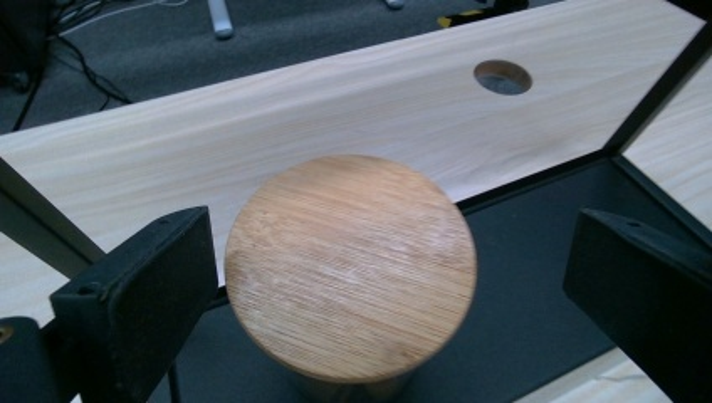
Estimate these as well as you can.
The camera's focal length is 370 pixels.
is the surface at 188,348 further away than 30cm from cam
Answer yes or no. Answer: No.
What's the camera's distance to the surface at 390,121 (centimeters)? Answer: Approximately 28.1cm.
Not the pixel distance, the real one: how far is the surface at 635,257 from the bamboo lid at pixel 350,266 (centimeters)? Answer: Approximately 6.2cm.
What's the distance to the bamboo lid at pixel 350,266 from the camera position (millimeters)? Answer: Approximately 98mm.
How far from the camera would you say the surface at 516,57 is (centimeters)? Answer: Approximately 33.2cm.
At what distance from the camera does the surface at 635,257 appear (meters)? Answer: Approximately 0.069m.
